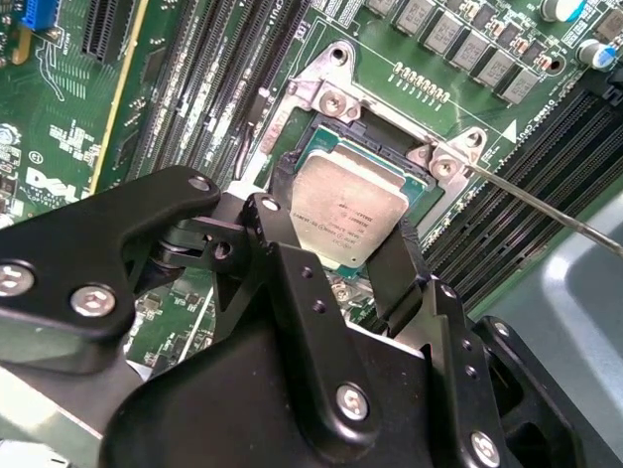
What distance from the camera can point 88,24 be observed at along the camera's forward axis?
114mm

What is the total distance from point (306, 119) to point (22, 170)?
4.46 inches

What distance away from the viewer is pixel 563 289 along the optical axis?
6.18 inches

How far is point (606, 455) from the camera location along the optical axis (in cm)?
8.6

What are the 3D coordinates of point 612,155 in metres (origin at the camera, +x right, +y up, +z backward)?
(0.108, 0.028, -0.139)

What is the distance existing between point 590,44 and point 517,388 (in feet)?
0.342

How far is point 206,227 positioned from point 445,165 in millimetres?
86

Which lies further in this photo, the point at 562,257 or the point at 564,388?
the point at 562,257

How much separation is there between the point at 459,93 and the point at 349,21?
4.3 cm

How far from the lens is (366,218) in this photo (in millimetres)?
149

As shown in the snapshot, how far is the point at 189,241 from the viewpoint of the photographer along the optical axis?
10.5 centimetres

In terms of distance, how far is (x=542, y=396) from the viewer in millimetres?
96

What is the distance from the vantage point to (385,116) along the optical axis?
12.8 cm

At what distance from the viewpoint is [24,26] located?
11.4 centimetres

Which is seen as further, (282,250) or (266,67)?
(266,67)

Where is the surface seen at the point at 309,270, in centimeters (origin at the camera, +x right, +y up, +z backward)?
(-0.1, -0.8, -9.1)

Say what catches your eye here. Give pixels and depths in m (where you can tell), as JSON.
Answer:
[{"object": "thin locking lever", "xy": [534, 202]}, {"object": "cpu", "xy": [348, 213], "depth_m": 0.148}]

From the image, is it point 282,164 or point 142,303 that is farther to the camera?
point 142,303
